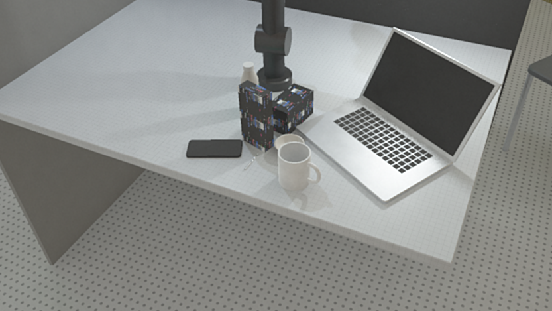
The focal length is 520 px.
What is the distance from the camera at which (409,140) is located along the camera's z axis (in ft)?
4.501

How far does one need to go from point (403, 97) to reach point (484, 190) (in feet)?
3.651

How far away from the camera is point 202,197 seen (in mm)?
2328

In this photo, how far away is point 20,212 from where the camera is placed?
2287mm

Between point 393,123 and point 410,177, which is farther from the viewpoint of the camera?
point 393,123

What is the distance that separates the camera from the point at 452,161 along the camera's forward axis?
51.45 inches

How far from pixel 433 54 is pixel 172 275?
1.270m

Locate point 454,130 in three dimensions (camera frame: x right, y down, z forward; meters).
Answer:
(0.447, -0.063, 1.304)

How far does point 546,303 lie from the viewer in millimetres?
1878

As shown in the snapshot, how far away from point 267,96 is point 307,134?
190 mm

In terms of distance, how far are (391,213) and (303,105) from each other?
0.402 metres

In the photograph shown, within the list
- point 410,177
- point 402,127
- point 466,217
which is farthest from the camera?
point 466,217

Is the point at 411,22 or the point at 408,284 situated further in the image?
the point at 408,284

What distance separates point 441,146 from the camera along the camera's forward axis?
133.0 centimetres

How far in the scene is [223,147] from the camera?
1.377 metres

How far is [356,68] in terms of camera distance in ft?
5.470

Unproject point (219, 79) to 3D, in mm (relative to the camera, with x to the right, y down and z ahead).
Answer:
(-177, -239, 1641)
